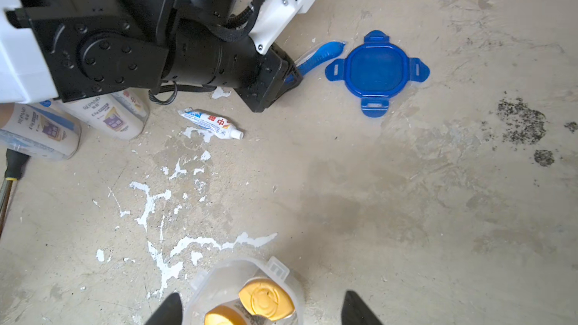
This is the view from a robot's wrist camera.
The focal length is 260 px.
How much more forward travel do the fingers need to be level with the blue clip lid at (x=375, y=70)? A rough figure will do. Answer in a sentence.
Ignoring sideways offset, the blue clip lid at (x=375, y=70) is ahead of the fingertips along the tool axis by 31 cm.
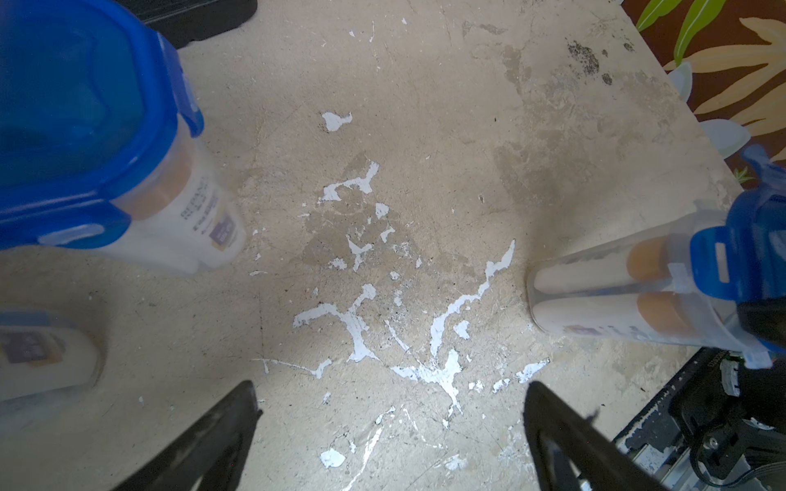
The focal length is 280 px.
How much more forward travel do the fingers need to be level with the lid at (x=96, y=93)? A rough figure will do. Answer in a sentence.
Ignoring sideways offset, the lid at (x=96, y=93) is ahead of the fingertips along the tool axis by 4 cm.
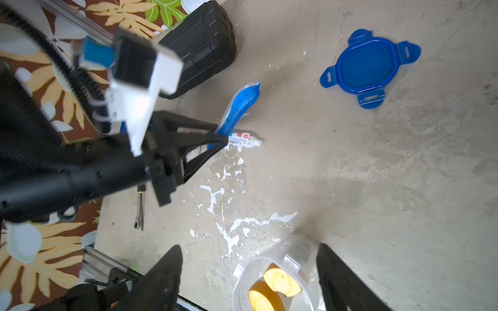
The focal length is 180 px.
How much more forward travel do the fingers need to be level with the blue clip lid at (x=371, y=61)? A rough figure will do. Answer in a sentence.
Ignoring sideways offset, the blue clip lid at (x=371, y=61) is ahead of the fingertips along the tool axis by 24 cm.
